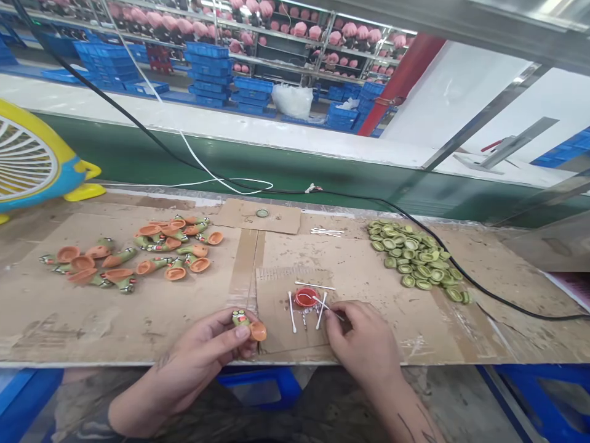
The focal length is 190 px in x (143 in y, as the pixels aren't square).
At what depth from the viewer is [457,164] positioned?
1.057 m

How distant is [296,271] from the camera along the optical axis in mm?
380

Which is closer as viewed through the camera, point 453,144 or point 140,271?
point 140,271

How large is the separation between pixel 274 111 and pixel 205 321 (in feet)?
11.914

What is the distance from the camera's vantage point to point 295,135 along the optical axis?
3.026 ft

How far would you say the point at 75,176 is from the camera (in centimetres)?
36.3

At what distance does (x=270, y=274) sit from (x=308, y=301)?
0.090 meters

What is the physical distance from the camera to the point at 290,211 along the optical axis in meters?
0.481

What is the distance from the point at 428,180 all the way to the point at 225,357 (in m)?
1.163

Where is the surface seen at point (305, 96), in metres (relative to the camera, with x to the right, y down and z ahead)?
(0.135, -2.425, 2.856)

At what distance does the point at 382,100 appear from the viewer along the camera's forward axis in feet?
4.991

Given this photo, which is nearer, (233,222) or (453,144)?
(233,222)

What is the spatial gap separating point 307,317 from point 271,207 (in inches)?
12.45

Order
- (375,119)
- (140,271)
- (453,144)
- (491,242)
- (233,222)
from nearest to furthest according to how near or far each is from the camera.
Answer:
(140,271) < (233,222) < (491,242) < (453,144) < (375,119)

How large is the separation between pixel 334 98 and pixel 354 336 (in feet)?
19.186

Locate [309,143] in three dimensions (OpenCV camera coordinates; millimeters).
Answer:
(63, -469, 882)

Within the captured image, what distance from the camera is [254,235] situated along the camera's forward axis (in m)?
0.424

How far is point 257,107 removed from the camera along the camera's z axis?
285.1cm

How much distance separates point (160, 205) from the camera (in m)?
0.431

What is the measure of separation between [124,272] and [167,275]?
0.219 feet

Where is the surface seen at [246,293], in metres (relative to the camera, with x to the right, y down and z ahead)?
(-0.086, 0.166, 0.330)

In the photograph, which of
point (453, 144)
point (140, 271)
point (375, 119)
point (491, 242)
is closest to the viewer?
point (140, 271)
